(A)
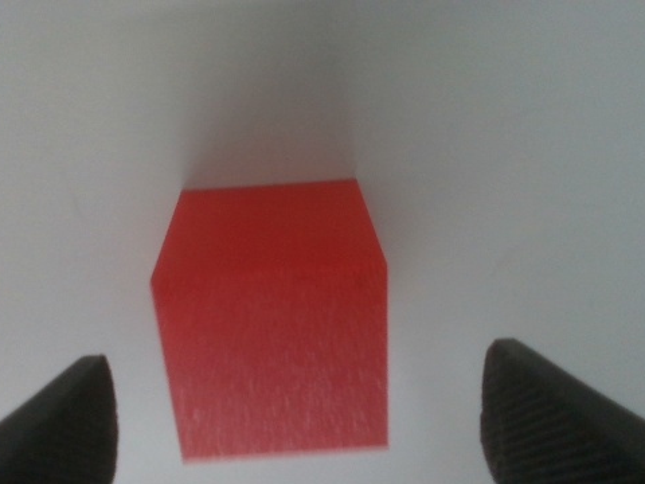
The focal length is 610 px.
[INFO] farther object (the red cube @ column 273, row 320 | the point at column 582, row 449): the red cube @ column 273, row 320
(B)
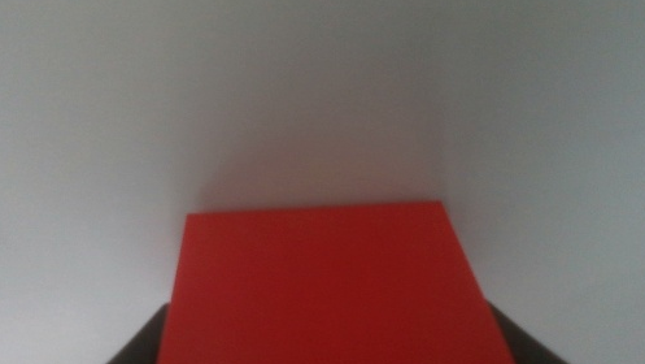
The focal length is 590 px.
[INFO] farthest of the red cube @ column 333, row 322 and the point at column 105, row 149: the point at column 105, row 149
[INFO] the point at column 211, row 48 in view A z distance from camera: 0.148 meters
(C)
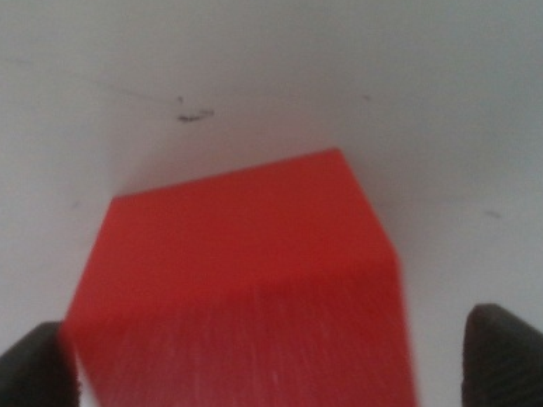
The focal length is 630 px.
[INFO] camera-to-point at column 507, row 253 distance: 0.155 meters
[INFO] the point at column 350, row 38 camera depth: 0.131 meters
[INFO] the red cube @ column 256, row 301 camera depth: 0.096 meters
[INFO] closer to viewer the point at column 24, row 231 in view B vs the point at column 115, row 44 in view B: the point at column 115, row 44 in view B
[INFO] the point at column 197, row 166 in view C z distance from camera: 0.139 meters
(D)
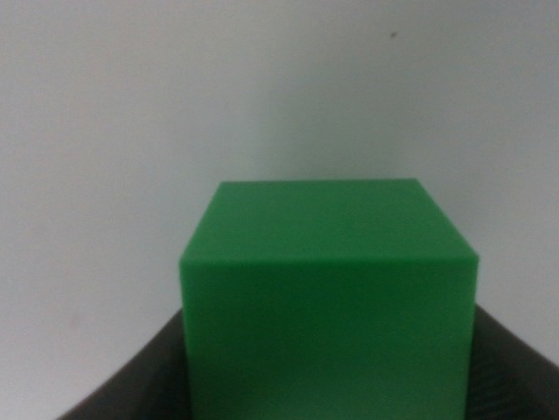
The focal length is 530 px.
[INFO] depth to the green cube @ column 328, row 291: 0.094 meters
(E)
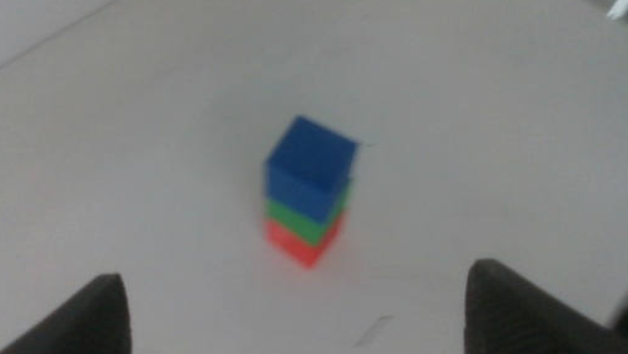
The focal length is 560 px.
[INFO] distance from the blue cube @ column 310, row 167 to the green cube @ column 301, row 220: 0.057 meters
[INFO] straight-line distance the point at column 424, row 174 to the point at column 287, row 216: 0.187 meters
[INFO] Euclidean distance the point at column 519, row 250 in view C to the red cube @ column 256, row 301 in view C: 0.085 meters
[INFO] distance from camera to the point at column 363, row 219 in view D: 0.113 meters
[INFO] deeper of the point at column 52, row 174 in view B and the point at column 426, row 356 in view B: the point at column 52, row 174 in view B
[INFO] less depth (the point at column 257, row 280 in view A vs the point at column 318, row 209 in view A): the point at column 257, row 280 in view A
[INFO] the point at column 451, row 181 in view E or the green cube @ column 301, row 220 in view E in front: the green cube @ column 301, row 220 in view E
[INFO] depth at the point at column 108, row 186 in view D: 0.169 meters
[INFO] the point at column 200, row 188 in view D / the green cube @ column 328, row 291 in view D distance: 0.084 meters
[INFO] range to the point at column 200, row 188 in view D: 0.168 meters
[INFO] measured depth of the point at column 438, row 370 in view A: 0.191 meters
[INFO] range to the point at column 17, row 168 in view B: 0.108 meters
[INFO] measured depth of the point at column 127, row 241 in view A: 0.168 meters
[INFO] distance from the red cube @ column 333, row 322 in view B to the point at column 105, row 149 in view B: 0.053 meters
